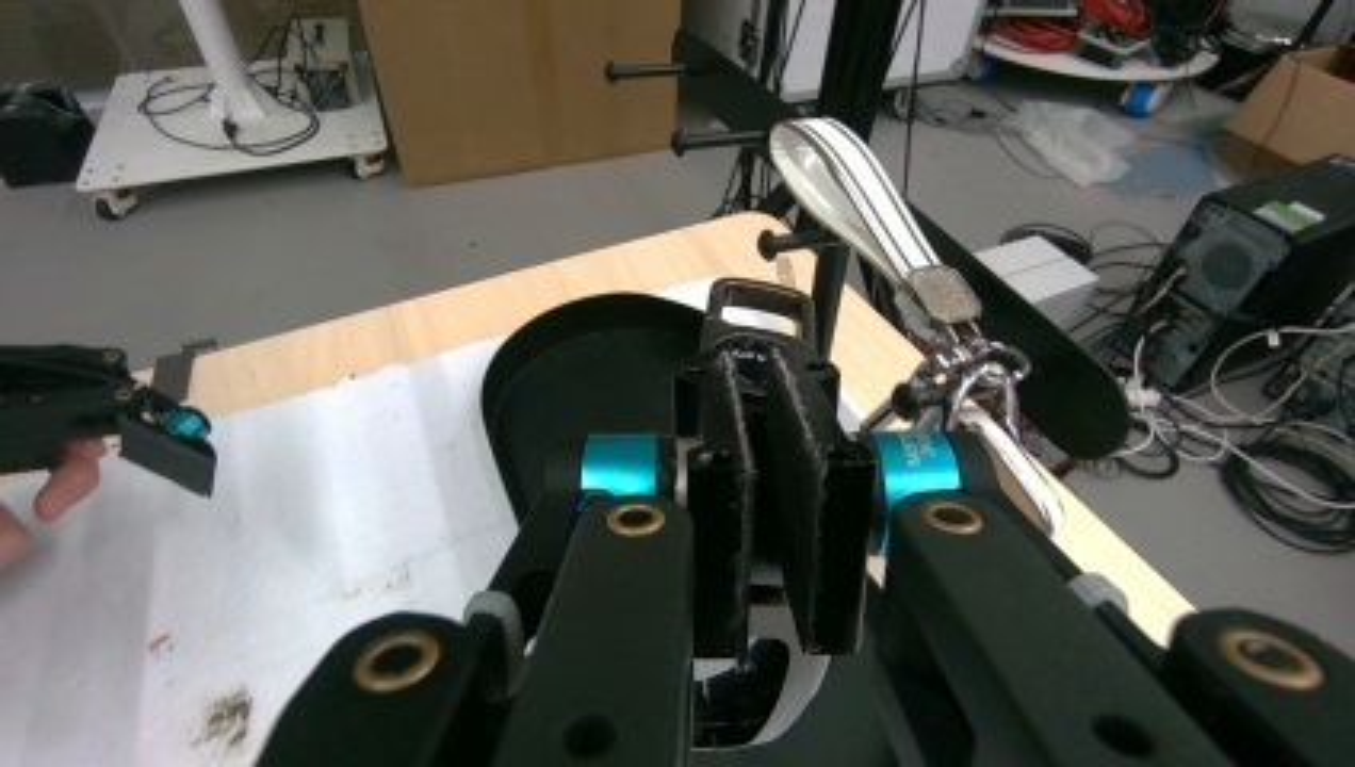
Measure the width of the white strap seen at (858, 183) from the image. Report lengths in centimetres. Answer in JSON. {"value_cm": 2}
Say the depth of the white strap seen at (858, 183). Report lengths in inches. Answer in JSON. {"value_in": 7}
